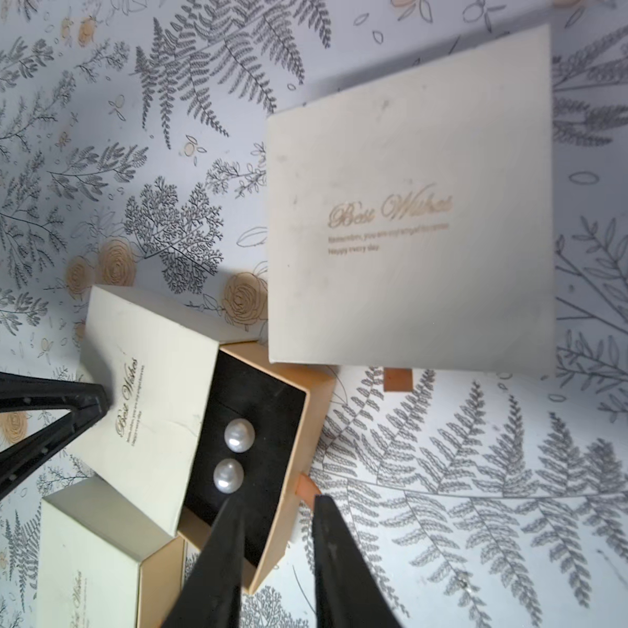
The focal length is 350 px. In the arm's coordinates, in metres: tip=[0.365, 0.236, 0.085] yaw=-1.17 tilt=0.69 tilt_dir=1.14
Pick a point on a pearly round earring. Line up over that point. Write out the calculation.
Pearly round earring: at (239, 433)
Going straight down, the gripper lands at: (353, 442)
Offset right in the picture ≈ -0.043 m
Offset up in the picture ≈ 0.004 m
Picture right, in the arm's axes = (cos(yaw), sin(yaw)) = (cos(-1.17), sin(-1.17)) = (0.390, -0.921)
Picture up, in the arm's axes = (-sin(yaw), cos(yaw)) = (0.921, 0.390)
Move = offset right × picture right + offset up × picture up = -0.043 × (0.390, -0.921) + 0.004 × (0.921, 0.390) = (-0.013, 0.041) m
Target = tip + move = (0.365, 0.236) + (-0.013, 0.041) = (0.352, 0.277) m
Length of the move = √((-0.013)² + 0.041²) = 0.043 m
Already lined up (within 0.02 m)? 0.043 ≥ 0.02, so no
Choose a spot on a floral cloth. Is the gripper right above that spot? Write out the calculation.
Floral cloth: at (568, 500)
Going straight down, the gripper lands at: (353, 442)
Offset right in the picture ≈ 0.076 m
Offset up in the picture ≈ -0.008 m
Picture right, in the arm's axes = (cos(yaw), sin(yaw)) = (cos(-1.17), sin(-1.17)) = (0.390, -0.921)
Picture up, in the arm's axes = (-sin(yaw), cos(yaw)) = (0.921, 0.390)
Move = offset right × picture right + offset up × picture up = 0.076 × (0.390, -0.921) + (-0.008) × (0.921, 0.390) = (0.022, -0.073) m
Target = tip + move = (0.365, 0.236) + (0.022, -0.073) = (0.387, 0.163) m
Length of the move = √(0.022² + (-0.073)²) = 0.076 m
Lined up (within 0.02 m)? 0.076 ≥ 0.02, so no
